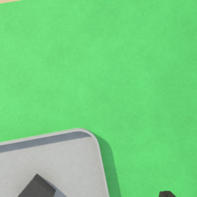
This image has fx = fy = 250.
Camera distance of the tray located at (53, 162)? Approx. 368mm
What's the range from the camera to pixel (46, 102)? Approx. 372mm
Given 680mm, is pixel (164, 25) nearer the camera than that? Yes
What depth does the camera see pixel (192, 165) at? Approx. 380mm
How far apart are the tray located at (53, 162) and pixel (46, 102) in real space, point to point? Approx. 92mm
Camera distance of pixel (68, 100)? Approx. 373mm
